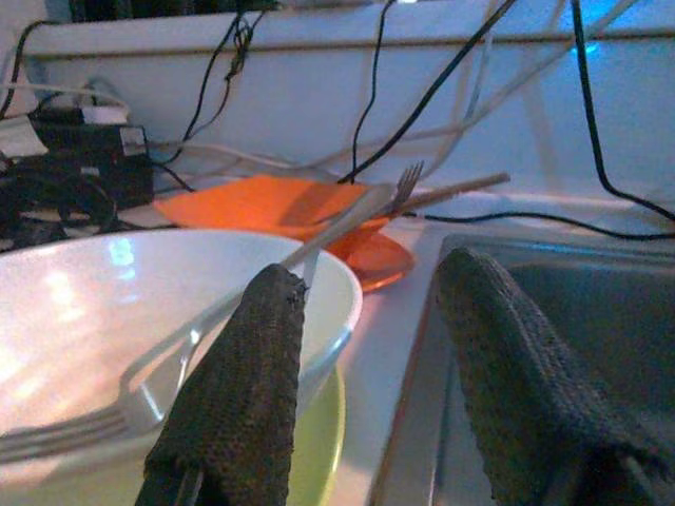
Quick one: depth of the fork @ [158, 369]? Roughly is fine.
Answer: The fork @ [158, 369] sits 18 centimeters from the camera.
Which one's nearer, the spot at pixel [441, 363] or the spot at pixel [58, 278]?
Answer: Of the spot at pixel [441, 363] and the spot at pixel [58, 278], the shallower in depth is the spot at pixel [58, 278].
Quick one: depth of the spot at pixel [448, 153]? Roughly is fine.
Answer: The spot at pixel [448, 153] appears at a camera distance of 49 centimeters.
Nearer to camera: the spot at pixel [82, 473], or the spot at pixel [426, 330]?
Answer: In the depth comparison of the spot at pixel [82, 473] and the spot at pixel [426, 330], the closer one is the spot at pixel [82, 473].
Check whether the spot at pixel [23, 483] lies at a greater depth than the spot at pixel [417, 291]. Yes or no?
Answer: No
Next, the distance between the spot at pixel [23, 483] and the fork @ [158, 369]. Roughly is fine.
Answer: Going straight from the spot at pixel [23, 483] to the fork @ [158, 369] covers 10 centimeters.
Let me check the distance from the spot at pixel [426, 330] to the spot at pixel [417, 291]. Roughly is fine.
Answer: A straight line from the spot at pixel [426, 330] to the spot at pixel [417, 291] would be 6 centimeters long.
